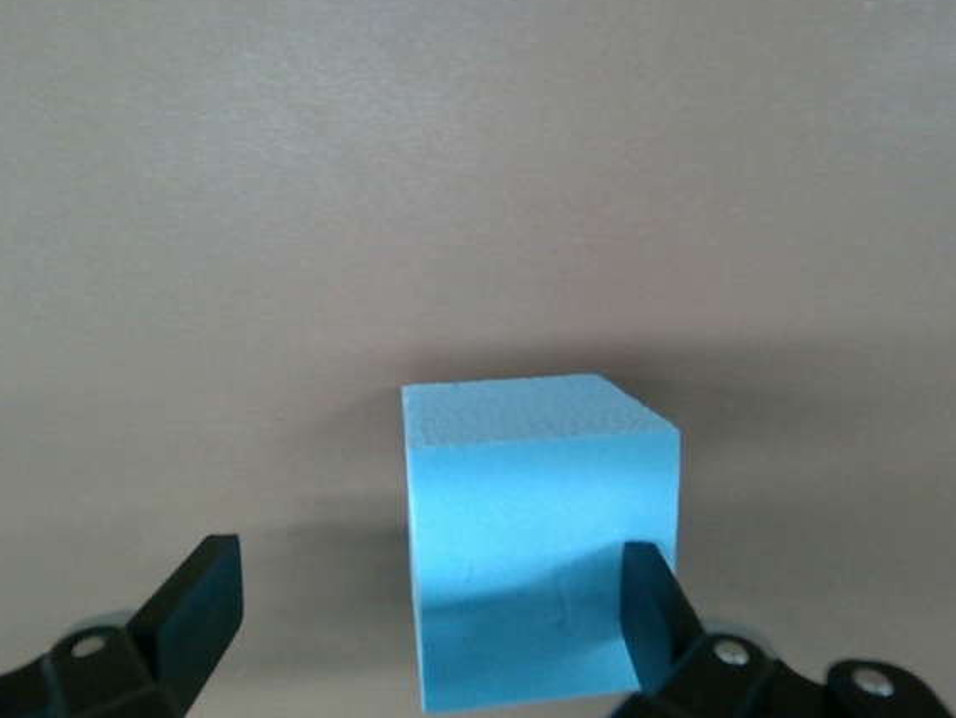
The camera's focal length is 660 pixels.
How much should the hand move up or down, in its own frame, to line up with the sky-blue block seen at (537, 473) in cm? Leave out the unit. Count down as positive. -2.9
What side-to-side motion aligns the claw with the sky-blue block in cm? Leave out the unit. Use signs: + is right. 2.3
